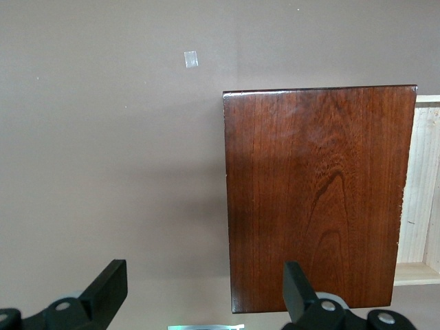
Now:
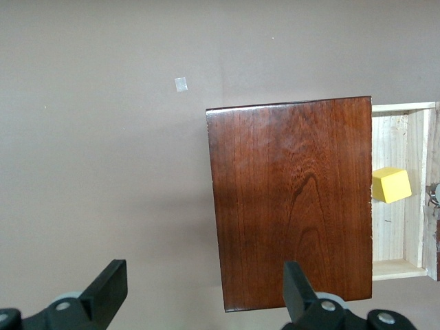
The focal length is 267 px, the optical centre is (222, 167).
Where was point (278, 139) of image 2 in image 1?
[305, 131]
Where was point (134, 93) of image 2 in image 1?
[138, 66]
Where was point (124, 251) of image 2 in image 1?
[124, 237]
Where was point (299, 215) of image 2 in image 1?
[320, 216]
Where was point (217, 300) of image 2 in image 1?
[220, 291]
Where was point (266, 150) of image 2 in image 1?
[289, 143]
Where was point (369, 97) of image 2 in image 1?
[414, 86]
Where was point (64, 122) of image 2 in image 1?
[59, 96]
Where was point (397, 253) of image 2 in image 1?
[417, 256]
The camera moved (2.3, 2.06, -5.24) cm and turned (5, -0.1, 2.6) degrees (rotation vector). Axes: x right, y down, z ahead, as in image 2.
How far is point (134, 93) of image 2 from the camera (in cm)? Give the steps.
In image 1: (138, 66)
Lens distortion: small
With the camera's turn undone = (138, 66) rotated by (-5, 0.1, -2.6) degrees = (137, 96)
Disparity in x = 137 - 134 = 3 px, too small to triangulate
Estimated depth ≈ 61.0 cm
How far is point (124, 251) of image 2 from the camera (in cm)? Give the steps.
In image 1: (124, 237)
Lens distortion: small
With the camera's turn undone = (124, 237) rotated by (-5, 0.1, -2.6) degrees = (126, 267)
Disparity in y = 267 - 251 = 16 px
Pixels from centre = 267 - 167 = 100 px
Depth = (focal length · move down - pixels from centre · move ahead) / disparity = (267 · 2.06 - 100 · (-5.24)) / 16 = (550.02 - (-524)) / 16 = 1074.02 / 16 = 67.1 cm
